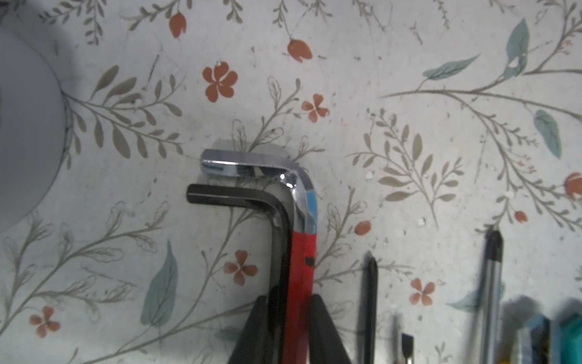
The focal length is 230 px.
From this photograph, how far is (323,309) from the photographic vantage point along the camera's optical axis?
0.085 m

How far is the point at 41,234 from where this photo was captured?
0.100 m

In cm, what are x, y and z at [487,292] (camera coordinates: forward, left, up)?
(10.8, -9.0, -4.7)

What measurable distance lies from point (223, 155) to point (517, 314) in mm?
151

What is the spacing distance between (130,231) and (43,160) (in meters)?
0.044

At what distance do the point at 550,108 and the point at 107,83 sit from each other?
208 millimetres

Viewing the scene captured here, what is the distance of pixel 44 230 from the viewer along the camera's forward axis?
0.100 meters

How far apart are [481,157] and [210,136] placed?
127mm

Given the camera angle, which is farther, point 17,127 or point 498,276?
point 498,276

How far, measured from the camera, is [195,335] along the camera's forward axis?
102 millimetres

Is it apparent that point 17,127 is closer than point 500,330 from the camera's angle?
Yes

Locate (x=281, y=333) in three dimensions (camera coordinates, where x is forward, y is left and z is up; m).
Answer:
(0.099, 0.004, -0.060)

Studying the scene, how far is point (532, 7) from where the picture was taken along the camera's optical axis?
112 millimetres

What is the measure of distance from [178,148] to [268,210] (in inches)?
1.92

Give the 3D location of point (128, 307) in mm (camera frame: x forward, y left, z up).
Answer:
(101, 72, -52)

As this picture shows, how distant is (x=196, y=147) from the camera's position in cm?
10.4

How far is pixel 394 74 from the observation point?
0.108 m

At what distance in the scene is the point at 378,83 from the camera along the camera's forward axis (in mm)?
108

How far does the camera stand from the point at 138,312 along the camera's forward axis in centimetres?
10.1

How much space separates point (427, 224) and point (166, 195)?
0.394 feet
